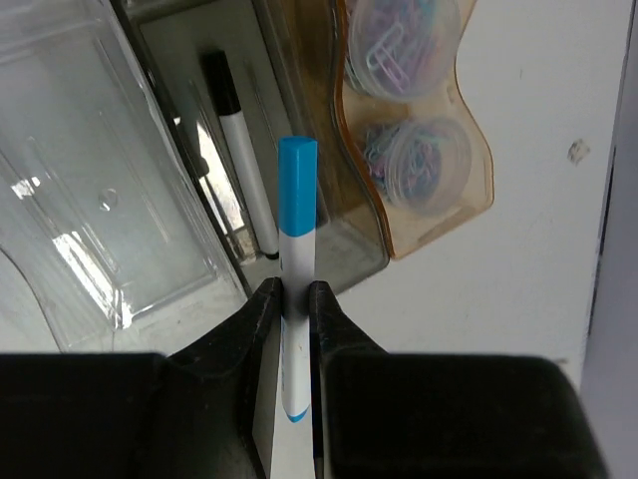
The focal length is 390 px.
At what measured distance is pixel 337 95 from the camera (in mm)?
190

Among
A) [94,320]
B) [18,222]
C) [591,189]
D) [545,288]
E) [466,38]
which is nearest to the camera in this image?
[18,222]

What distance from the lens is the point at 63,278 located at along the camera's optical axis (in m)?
0.21

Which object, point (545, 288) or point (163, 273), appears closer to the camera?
point (163, 273)

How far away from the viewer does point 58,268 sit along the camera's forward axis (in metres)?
0.21

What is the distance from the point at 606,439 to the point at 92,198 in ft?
2.71

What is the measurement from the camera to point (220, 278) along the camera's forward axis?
0.25 metres

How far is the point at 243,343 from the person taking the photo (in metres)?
0.09

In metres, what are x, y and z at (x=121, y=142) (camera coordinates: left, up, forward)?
(0.096, 0.051, 0.195)

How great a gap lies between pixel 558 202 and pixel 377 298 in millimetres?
219

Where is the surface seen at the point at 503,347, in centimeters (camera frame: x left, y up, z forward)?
(-22.1, -12.0, 44.7)

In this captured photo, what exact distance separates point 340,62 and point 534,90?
21.9 centimetres

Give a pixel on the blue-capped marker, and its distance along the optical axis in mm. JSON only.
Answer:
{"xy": [297, 191], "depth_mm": 124}

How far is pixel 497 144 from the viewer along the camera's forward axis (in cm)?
31.6

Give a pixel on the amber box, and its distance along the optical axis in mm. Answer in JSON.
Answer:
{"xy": [454, 214], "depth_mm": 235}

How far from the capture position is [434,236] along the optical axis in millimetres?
230

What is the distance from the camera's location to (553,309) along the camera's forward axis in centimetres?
46.5

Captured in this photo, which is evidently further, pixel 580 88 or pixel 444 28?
pixel 580 88
